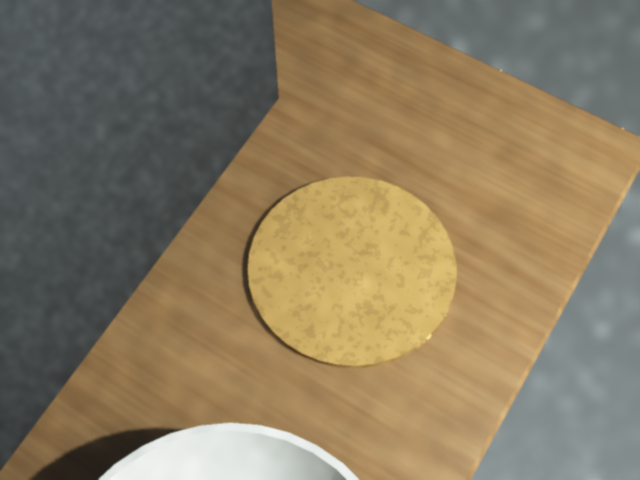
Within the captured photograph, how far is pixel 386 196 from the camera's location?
416mm

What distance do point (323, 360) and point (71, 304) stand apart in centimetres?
11.1

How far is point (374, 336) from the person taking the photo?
1.256 feet

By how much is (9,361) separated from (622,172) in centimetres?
30.2

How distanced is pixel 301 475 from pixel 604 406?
35.61 inches

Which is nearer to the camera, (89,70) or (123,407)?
(89,70)

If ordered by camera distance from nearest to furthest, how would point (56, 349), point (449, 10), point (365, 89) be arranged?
point (56, 349) < point (365, 89) < point (449, 10)

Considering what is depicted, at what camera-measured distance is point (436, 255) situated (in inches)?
15.80

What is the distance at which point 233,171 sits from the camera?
1.404ft

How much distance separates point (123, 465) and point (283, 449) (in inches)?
2.40

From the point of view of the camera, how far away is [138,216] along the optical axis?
1.196 feet

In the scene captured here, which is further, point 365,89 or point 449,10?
point 449,10

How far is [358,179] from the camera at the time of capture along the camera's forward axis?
0.42 m

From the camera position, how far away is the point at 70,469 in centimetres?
36.0

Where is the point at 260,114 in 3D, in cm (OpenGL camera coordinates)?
(-3.1, 6.5, -43.6)

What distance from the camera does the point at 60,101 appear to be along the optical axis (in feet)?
0.90

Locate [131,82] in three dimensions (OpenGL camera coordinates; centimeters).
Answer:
(-6.9, 5.7, -30.9)
